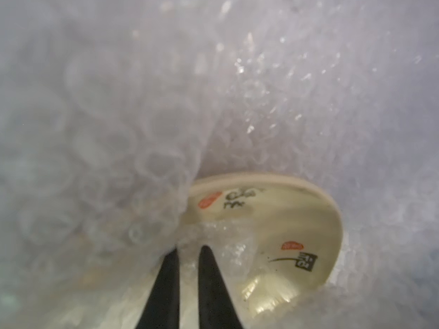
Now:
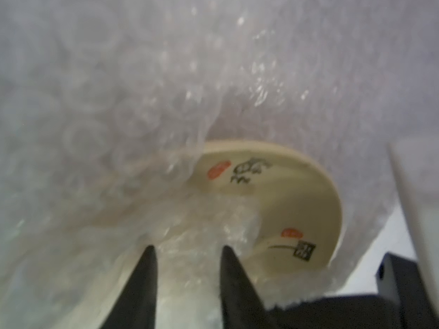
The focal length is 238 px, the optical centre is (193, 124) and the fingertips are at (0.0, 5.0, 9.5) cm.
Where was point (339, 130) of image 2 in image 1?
[336, 142]
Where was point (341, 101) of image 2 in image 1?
[338, 115]
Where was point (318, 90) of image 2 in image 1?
[313, 109]
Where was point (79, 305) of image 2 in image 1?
out of view
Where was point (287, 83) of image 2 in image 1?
[279, 108]
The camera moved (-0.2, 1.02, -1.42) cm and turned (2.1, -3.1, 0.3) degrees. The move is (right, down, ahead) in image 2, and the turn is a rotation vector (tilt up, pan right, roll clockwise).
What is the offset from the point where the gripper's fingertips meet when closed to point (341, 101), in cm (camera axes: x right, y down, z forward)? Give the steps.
In image 1: (338, 115)
Lens distortion: small
With the camera's turn undone = (338, 115) rotated by (-2.1, 3.1, -0.3) degrees = (356, 123)
Disparity in y = 123 - 101 = 22 px
Pixels from centre = 123 - 124 = -1 px
Depth = (focal length × move down - pixels from centre × move ahead) / disparity = (238 × 1.02 - (-1) × (-1.42)) / 22 = (242.76 - 1.42) / 22 = 241.34 / 22 = 11.0 cm
Right of the camera = (x - centre x) × depth / focal length = (341 - 193) × 11.0 / 238 = 6.8 cm
Down from the camera = (y - centre y) × depth / focal length = (101 - 124) × 11.0 / 238 = -1.1 cm
Offset = (right, down, depth) - fingertips = (6.8, -1.1, 11.0) - (0.0, 5.0, 9.5) = (6.8, -6.1, 1.5) cm
Would closing now pinch that exact spot? no
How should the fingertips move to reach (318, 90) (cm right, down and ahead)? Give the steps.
In image 1: (313, 109)
Lens distortion: small, but non-square pixels can throw off triangulation
Depth by eye ≈ 9.7 cm
Right of the camera = (x - centre x) × depth / focal length = (318 - 193) × 9.7 / 238 = 5.1 cm
Down from the camera = (y - centre y) × depth / focal length = (90 - 124) × 9.7 / 238 = -1.4 cm
Offset = (right, down, depth) - fingertips = (5.1, -1.4, 9.7) - (0.0, 5.0, 9.5) = (5.1, -6.4, 0.2) cm
Would closing now pinch that exact spot? no
